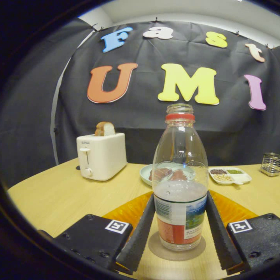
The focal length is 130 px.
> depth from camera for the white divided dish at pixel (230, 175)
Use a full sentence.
The distance between the lens and the white divided dish at pixel (230, 175) is 37.6 cm.
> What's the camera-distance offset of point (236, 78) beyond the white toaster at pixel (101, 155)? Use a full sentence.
Subtracting the depth of the white toaster at pixel (101, 155) from that of point (236, 78) gives 16.9 cm.
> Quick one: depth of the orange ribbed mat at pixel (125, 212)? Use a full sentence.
From where the picture was taken, the orange ribbed mat at pixel (125, 212) is about 9.9 cm away.
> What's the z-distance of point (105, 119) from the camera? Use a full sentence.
Relative to the camera, point (105, 119) sits at a depth of 68.3 cm.
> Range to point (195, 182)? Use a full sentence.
The estimated depth of point (195, 182) from the camera is 9.3 cm.
